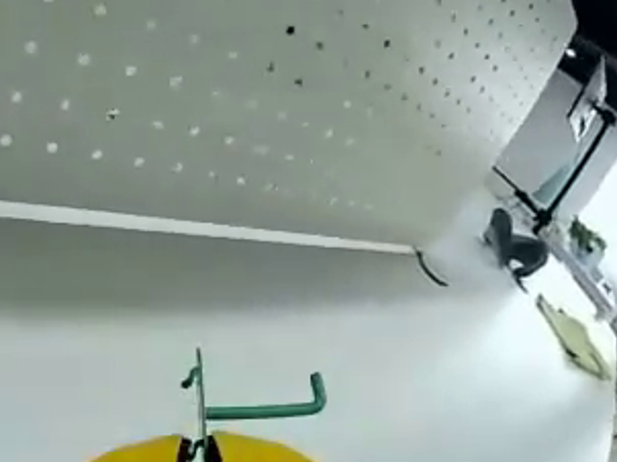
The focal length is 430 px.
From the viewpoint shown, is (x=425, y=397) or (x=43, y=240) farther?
(x=425, y=397)

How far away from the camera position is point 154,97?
8.21 inches

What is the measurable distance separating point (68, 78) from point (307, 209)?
0.219 meters

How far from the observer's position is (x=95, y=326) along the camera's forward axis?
7.34 inches

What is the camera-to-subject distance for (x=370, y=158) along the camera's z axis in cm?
35.3

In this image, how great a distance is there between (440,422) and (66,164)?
310 mm

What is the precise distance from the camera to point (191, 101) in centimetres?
22.4

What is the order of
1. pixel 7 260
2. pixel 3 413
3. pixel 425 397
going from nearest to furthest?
pixel 3 413 → pixel 7 260 → pixel 425 397

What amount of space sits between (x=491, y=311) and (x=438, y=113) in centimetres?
32.7

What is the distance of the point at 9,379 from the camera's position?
0.137 m

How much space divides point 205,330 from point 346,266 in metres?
0.192

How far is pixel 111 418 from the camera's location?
0.156 meters

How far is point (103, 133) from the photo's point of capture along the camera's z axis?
0.205 metres

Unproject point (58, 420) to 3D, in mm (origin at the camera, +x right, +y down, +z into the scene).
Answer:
(-95, 78, 139)

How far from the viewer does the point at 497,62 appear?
0.365 m

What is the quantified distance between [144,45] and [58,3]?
49mm

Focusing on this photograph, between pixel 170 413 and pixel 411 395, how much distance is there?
0.630 feet

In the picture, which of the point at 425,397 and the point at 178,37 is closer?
the point at 178,37

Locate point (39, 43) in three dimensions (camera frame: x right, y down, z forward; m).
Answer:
(-0.115, -0.087, 0.153)

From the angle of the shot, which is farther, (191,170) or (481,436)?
(481,436)

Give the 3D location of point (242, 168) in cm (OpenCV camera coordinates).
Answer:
(-4.3, -4.1, 28.1)

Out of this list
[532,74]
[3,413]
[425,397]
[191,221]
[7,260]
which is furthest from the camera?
[532,74]

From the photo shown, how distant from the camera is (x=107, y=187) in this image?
0.753 ft
